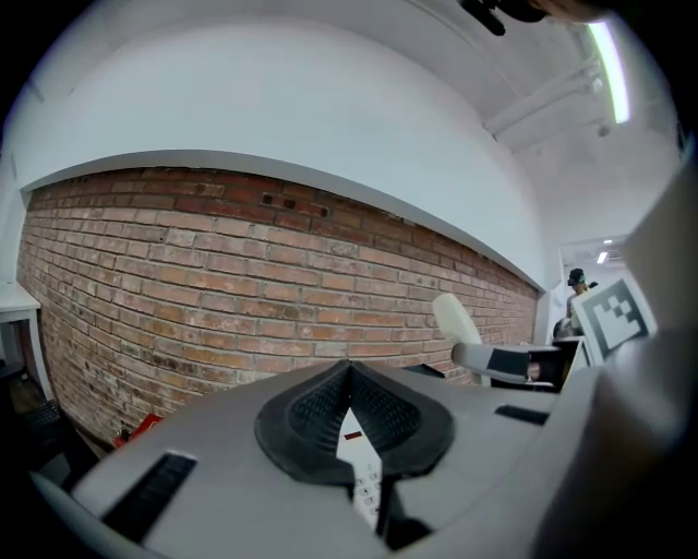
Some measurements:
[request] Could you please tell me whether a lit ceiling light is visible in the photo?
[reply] Yes, there is one.
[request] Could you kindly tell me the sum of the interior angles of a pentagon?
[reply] The interior angles of a pentagon add up to 540 degrees.
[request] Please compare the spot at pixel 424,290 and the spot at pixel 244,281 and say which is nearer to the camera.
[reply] the spot at pixel 244,281
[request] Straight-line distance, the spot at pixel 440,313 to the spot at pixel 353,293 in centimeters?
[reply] 39.8 centimetres
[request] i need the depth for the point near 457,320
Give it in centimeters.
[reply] 16.9 centimetres
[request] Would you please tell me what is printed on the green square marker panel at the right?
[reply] The marker panel is actually white and grey rather than green, and it bears a blocky, checkered pattern.
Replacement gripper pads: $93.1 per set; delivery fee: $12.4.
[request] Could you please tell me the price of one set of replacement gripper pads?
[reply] One set of replacement gripper pads costs $93.1.
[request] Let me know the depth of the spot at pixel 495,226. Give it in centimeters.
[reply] 75.0 centimetres
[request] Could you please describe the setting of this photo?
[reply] It is an indoor room with white upper walls, a white ceiling and a section of exposed brick.
